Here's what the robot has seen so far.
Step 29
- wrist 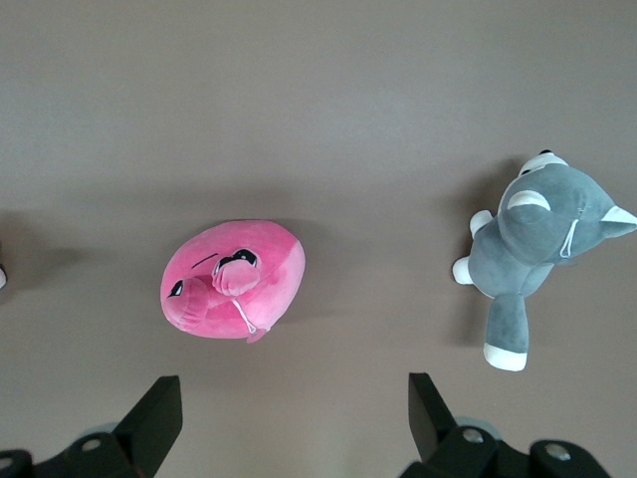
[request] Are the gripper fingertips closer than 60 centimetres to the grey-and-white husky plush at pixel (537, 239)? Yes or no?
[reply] yes
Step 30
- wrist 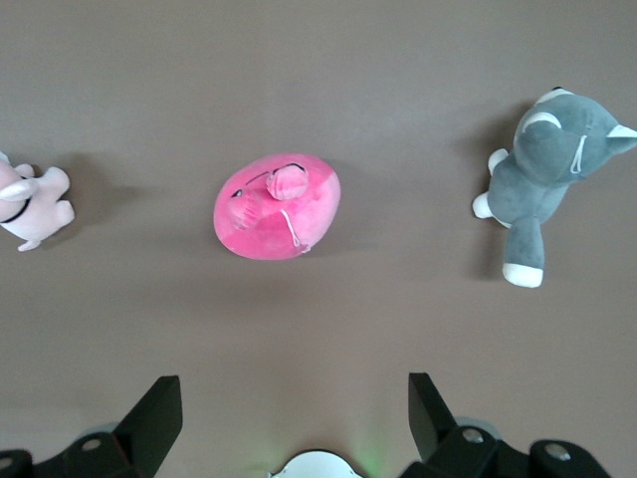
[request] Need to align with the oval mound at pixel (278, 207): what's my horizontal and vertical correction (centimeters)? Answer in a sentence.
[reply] Move the gripper 4.0 centimetres left and 6.3 centimetres up.
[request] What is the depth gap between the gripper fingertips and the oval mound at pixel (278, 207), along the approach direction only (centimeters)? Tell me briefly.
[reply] Roughly 33.0 centimetres.
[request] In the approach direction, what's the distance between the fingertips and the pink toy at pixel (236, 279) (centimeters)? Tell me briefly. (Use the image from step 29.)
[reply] Around 21.1 centimetres forward.
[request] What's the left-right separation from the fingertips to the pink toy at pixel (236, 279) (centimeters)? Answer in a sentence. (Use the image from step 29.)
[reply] I'd say 6.9 centimetres left.
